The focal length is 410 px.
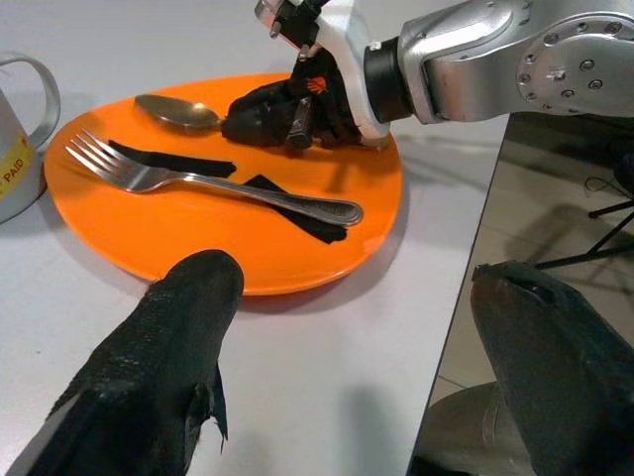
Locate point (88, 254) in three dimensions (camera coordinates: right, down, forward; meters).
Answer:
(-0.126, 0.009, 0.219)

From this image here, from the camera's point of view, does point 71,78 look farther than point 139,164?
Yes

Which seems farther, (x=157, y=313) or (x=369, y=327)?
(x=369, y=327)

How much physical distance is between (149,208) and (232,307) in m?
0.165

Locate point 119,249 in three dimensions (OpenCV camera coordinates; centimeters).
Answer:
(-10.4, 0.6, 21.0)

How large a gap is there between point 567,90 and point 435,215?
0.095 metres

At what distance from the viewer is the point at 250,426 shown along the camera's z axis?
0.169 m

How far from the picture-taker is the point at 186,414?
6.9 cm

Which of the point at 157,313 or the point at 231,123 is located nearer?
the point at 157,313

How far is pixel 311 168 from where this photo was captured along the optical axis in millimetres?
271

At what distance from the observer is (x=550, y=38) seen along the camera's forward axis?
182 mm

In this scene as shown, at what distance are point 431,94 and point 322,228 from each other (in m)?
0.096

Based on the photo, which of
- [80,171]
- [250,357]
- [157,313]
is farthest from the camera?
[80,171]

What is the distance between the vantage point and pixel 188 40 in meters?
0.387

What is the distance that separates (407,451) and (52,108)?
277 mm

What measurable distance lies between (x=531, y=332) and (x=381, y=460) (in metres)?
0.114

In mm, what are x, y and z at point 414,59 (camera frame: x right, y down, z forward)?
(50, -94, 211)

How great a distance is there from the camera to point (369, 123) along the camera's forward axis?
23.7 centimetres

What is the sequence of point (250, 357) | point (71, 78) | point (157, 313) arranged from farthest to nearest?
point (71, 78) > point (250, 357) > point (157, 313)

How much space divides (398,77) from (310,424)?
0.596 feet

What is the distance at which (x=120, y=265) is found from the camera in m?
0.201

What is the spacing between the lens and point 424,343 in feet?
0.652

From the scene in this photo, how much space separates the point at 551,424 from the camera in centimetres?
7.0
